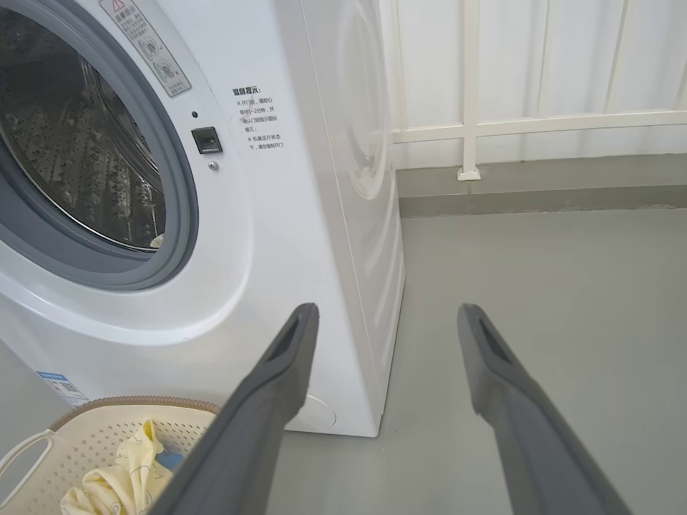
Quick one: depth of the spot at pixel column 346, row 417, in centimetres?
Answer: 47.5 centimetres
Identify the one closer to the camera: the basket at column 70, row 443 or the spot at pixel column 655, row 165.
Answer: the basket at column 70, row 443
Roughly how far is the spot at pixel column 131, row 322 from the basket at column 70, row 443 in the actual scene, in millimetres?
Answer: 199 millimetres
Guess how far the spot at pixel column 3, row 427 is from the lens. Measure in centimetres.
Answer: 67.7 centimetres
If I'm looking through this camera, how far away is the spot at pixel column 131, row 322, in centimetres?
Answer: 48.5 centimetres
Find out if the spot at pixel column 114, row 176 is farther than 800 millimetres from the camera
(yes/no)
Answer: no
